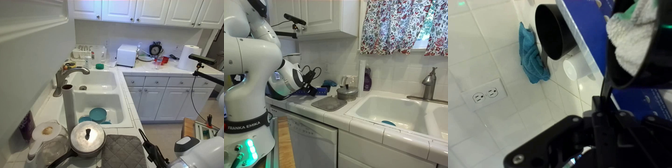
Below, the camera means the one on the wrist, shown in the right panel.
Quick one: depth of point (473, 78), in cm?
52.5
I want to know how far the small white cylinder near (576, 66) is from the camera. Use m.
0.272
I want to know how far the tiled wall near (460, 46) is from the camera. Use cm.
48.3
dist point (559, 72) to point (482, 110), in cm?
29.9
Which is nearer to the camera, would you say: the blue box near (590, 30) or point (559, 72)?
blue box near (590, 30)
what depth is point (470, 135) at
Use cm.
57.4
